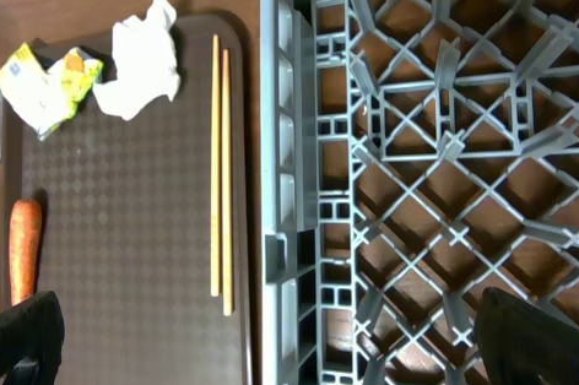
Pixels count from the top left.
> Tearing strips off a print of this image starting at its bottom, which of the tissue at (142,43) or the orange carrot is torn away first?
The orange carrot
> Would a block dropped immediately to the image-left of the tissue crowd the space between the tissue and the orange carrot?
Yes
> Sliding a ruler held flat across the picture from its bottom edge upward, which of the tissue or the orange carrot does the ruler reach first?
The orange carrot
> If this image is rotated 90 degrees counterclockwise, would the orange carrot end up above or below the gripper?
Below
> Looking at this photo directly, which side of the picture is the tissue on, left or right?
Left
